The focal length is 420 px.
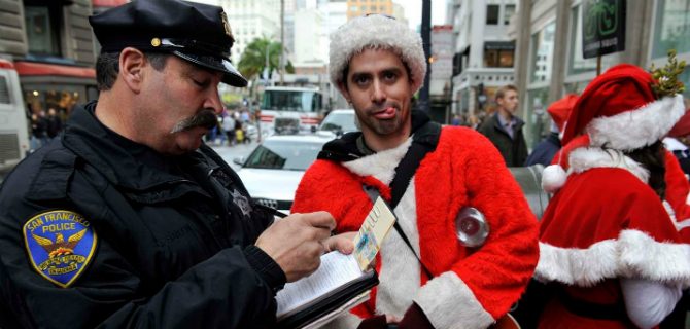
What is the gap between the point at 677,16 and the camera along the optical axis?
7.51 m

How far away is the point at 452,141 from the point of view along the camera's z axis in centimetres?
167

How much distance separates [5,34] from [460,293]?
19961mm

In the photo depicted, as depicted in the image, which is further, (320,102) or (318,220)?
(320,102)

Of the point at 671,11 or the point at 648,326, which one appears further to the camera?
the point at 671,11

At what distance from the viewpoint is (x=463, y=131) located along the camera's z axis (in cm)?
171

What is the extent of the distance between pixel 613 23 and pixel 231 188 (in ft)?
16.9

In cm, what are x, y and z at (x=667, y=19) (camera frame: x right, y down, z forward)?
(596, -269, 784)

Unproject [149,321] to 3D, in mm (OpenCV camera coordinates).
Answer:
(-449, 361, 976)

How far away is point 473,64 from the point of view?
32344 mm

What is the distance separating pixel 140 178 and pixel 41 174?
24 centimetres

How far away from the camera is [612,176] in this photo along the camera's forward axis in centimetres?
191

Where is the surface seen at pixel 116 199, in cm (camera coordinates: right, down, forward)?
(-61, 10, 114)

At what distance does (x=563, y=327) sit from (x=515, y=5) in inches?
1397

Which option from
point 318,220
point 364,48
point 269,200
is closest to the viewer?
point 318,220

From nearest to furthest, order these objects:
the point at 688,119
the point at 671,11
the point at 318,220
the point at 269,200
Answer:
the point at 318,220 < the point at 688,119 < the point at 269,200 < the point at 671,11

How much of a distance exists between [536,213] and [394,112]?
6.59 ft

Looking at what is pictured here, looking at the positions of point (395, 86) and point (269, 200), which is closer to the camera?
point (395, 86)

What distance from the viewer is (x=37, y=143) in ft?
48.3

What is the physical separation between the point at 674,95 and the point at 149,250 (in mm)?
2337

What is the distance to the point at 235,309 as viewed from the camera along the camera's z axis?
1035mm

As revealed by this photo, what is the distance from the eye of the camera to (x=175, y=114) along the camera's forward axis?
51.6 inches

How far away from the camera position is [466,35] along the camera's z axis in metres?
37.7
